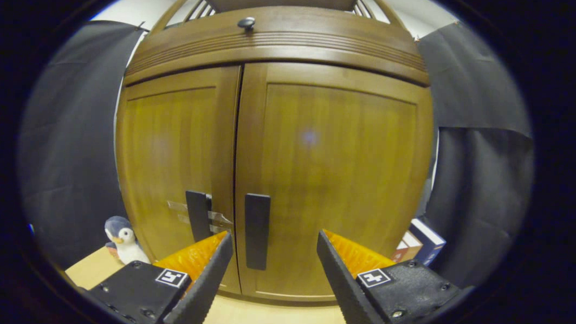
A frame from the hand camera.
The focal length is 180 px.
Q1. Out of the spot at pixel (302,266) and the spot at pixel (350,189), which one is the farther away?
A1. spot at pixel (302,266)

Q2. Which has the larger distance to the camera, the spot at pixel (276,248) or the spot at pixel (380,56)?
A2. spot at pixel (276,248)

Q3. Where along the depth axis is the spot at pixel (367,204), counting from the camera? (in cm) Digits only.
A3. 21.6

